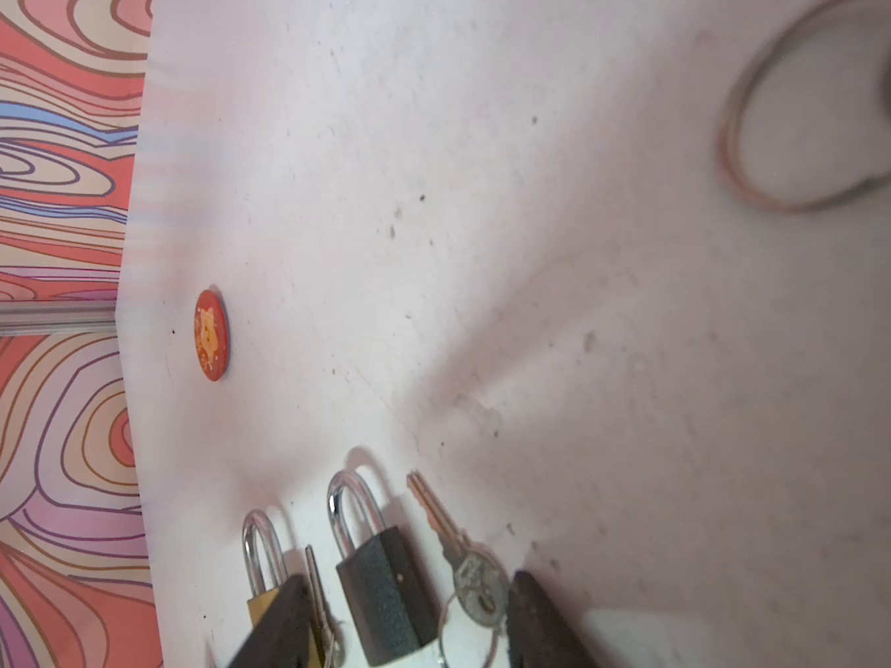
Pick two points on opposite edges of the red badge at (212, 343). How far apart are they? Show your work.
Actual size ≈ 4.9 cm
Edge pixels: (206, 289), (217, 380)
Size in the image = √((217 − 206)² + (380 − 289)²) = 92 px
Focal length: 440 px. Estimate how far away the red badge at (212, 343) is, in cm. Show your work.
Distance = focal length × actual size / size in the image = 440 × 4.9 / 92 = 23.4 cm
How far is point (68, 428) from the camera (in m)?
0.639
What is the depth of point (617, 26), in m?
0.073
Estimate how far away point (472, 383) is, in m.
0.104
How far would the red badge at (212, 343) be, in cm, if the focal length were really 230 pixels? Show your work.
Distance = focal length × actual size / size in the image = 230 × 4.9 / 92 = 12.2 cm
